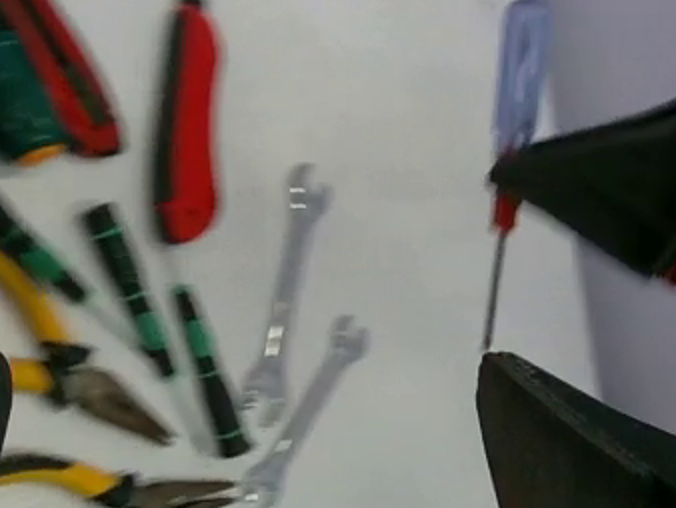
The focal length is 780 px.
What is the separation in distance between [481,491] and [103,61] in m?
0.435

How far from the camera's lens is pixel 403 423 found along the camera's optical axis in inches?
22.07

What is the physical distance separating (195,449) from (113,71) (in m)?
0.209

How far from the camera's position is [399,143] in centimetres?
61.6

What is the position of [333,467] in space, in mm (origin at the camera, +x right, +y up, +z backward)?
(-4, -136, -496)

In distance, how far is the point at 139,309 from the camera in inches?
15.42

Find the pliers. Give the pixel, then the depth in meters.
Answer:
(57, 371), 0.347 meters

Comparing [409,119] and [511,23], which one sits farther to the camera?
[409,119]

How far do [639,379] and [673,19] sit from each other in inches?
14.36

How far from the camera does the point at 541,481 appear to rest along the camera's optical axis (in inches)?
4.58

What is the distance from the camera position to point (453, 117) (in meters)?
0.690

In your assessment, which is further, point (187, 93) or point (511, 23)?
point (187, 93)

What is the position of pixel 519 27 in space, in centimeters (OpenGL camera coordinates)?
(7.4, 9.4, -33.3)

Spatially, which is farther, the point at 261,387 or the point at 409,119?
the point at 409,119

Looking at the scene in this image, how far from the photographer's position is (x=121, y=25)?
1.399 feet

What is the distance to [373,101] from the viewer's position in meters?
0.599

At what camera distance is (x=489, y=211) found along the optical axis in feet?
2.326

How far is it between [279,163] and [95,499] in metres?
0.242
